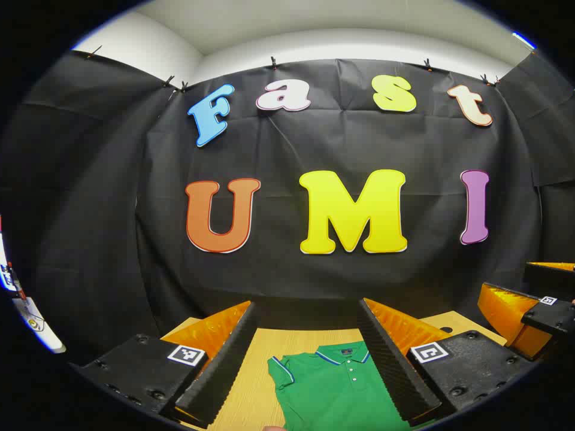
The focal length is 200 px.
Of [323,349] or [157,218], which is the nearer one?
[323,349]

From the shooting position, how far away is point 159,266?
2.035ft

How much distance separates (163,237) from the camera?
0.62 m

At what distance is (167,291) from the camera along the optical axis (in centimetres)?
60.8

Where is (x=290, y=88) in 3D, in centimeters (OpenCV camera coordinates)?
(-0.3, -57.1, 60.3)

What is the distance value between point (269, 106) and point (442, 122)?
0.73 m

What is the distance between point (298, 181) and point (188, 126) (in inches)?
22.53

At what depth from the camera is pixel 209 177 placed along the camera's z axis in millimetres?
632

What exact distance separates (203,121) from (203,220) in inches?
18.40

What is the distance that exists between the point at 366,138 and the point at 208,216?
0.62 m

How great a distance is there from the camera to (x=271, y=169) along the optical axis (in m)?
0.60

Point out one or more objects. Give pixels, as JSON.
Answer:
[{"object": "green polo shirt", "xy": [333, 389]}, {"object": "wooden table", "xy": [259, 365]}]

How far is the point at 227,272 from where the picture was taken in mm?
579

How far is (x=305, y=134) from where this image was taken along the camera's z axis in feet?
1.95

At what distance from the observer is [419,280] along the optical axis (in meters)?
0.50

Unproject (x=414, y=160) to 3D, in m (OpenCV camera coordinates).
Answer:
(0.440, -0.226, 0.539)

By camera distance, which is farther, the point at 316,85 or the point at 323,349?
the point at 316,85
